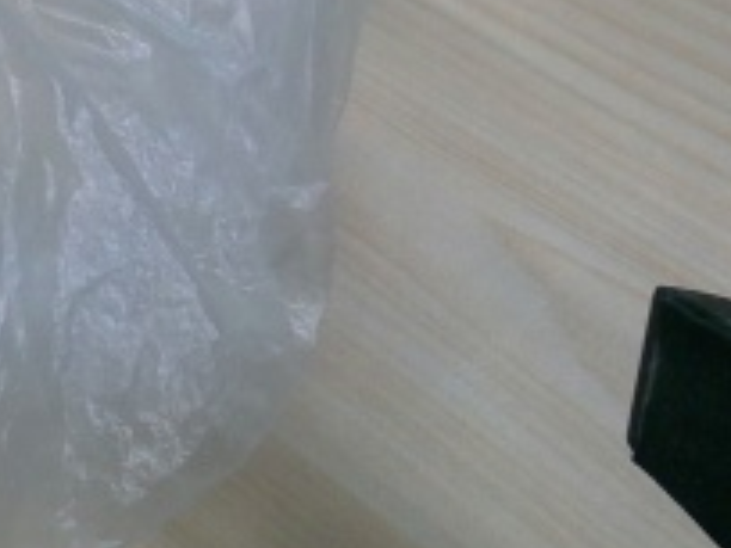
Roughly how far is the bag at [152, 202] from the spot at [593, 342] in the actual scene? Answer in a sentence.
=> It comes to 10.2 cm.
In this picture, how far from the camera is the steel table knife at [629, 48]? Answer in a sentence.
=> No steel table knife in view, so I can't say.
